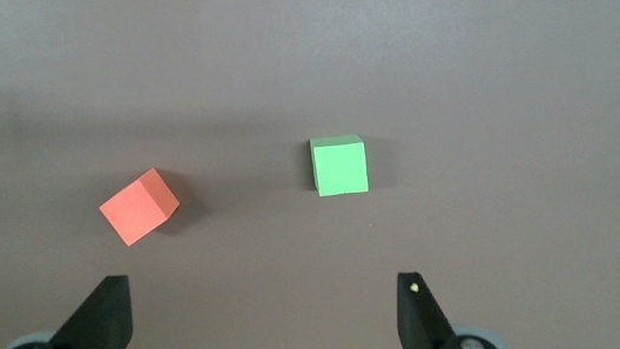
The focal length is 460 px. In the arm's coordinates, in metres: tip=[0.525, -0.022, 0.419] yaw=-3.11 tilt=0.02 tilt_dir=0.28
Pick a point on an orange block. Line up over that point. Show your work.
Orange block: at (147, 201)
Going straight down, the gripper lands at: (290, 121)
Error right in the picture ≈ -0.170 m
Error up in the picture ≈ -0.087 m
Picture right, in the arm's axes = (cos(yaw), sin(yaw)) = (cos(-3.11), sin(-3.11)) = (-1.000, -0.032)
Picture up, in the arm's axes = (-sin(yaw), cos(yaw)) = (0.032, -1.000)
Move = error right × picture right + error up × picture up = -0.170 × (-1.000, -0.032) + (-0.087) × (0.032, -1.000) = (0.167, 0.092) m
Target = tip + move = (0.525, -0.022) + (0.167, 0.092) = (0.692, 0.070) m
Length of the move = √(0.167² + 0.092²) = 0.191 m
Already lined up (within 0.02 m)? 0.191 ≥ 0.02, so no
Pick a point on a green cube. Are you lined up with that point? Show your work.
Green cube: at (341, 172)
Going straight down, the gripper lands at: (290, 121)
Error right in the picture ≈ 0.059 m
Error up in the picture ≈ -0.053 m
Picture right, in the arm's axes = (cos(yaw), sin(yaw)) = (cos(-3.11), sin(-3.11)) = (-1.000, -0.032)
Picture up, in the arm's axes = (-sin(yaw), cos(yaw)) = (0.032, -1.000)
Move = error right × picture right + error up × picture up = 0.059 × (-1.000, -0.032) + (-0.053) × (0.032, -1.000) = (-0.061, 0.051) m
Target = tip + move = (0.525, -0.022) + (-0.061, 0.051) = (0.464, 0.029) m
Length of the move = √((-0.061)² + 0.051²) = 0.080 m
Lined up (within 0.02 m)? 0.080 ≥ 0.02, so no
